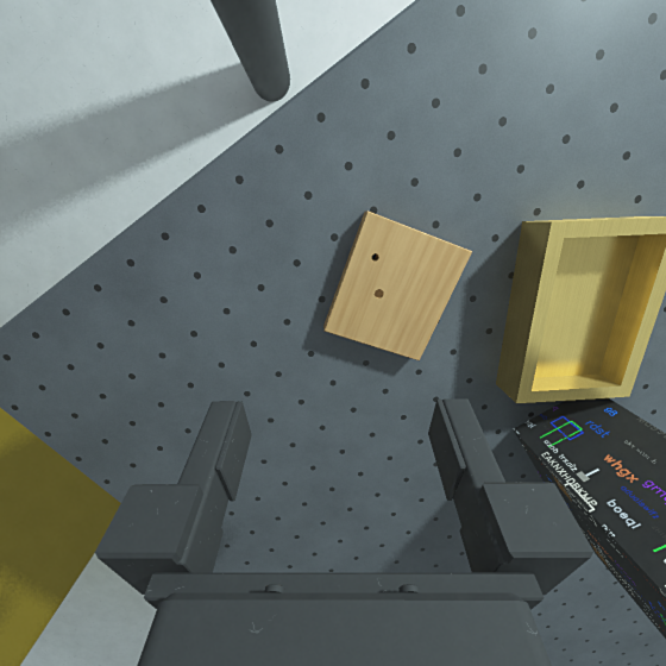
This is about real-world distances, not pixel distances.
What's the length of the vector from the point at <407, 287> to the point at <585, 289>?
Approximately 11.6cm.
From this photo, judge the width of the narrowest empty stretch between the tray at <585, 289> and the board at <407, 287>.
Approximately 3.4cm.
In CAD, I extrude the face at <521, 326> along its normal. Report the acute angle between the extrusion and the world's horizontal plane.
Approximately 0°.
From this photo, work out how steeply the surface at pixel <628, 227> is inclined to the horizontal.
Approximately 0°.
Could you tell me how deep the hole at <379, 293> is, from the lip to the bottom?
Approximately 0.3cm.
